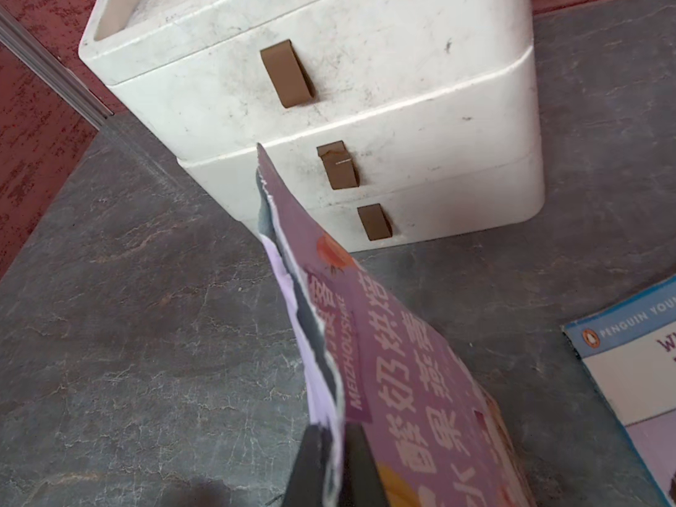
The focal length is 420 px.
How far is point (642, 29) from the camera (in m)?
0.403
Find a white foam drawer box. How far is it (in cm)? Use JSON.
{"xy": [309, 16], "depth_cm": 22.4}
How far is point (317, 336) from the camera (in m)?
0.104
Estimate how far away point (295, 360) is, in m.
0.374
